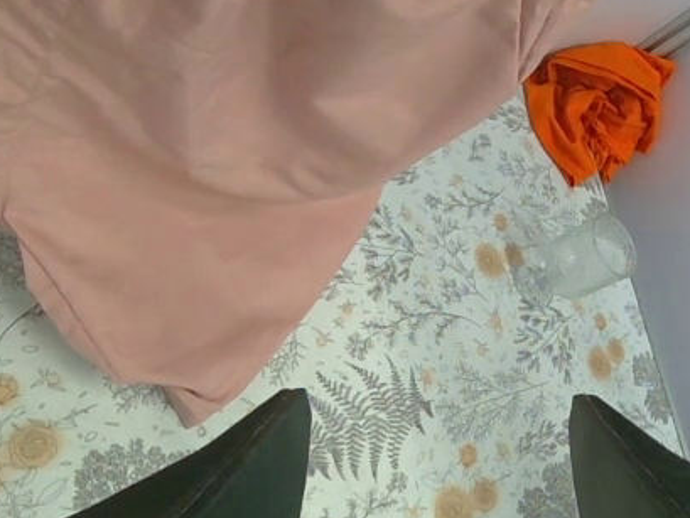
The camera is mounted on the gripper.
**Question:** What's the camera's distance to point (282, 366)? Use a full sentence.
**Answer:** Along the camera's viewing axis, point (282, 366) is 58.2 centimeters out.

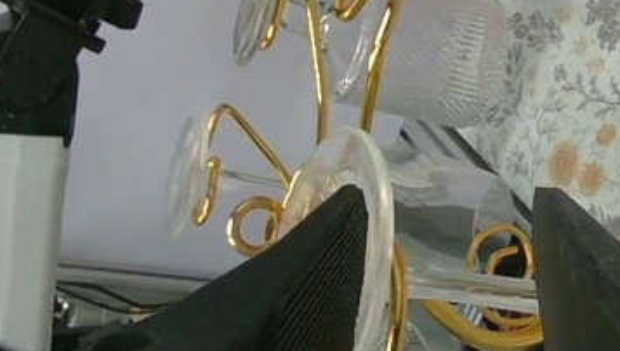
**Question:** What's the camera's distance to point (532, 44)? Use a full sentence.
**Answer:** Along the camera's viewing axis, point (532, 44) is 70.5 centimeters out.

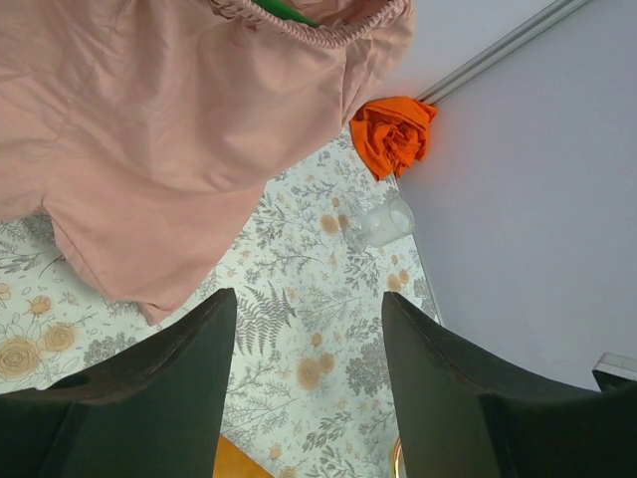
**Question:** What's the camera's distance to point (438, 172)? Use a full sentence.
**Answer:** Along the camera's viewing axis, point (438, 172) is 97.7 centimeters out.

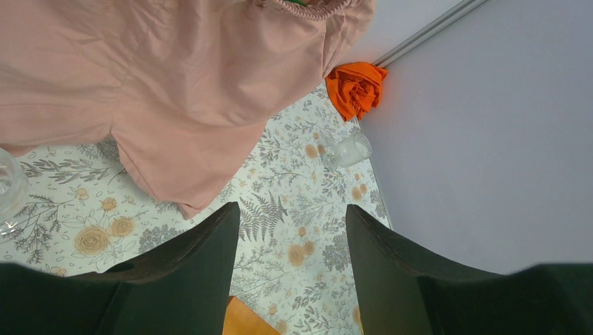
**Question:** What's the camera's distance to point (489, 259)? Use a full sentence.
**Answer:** Along the camera's viewing axis, point (489, 259) is 77.1 centimeters out.

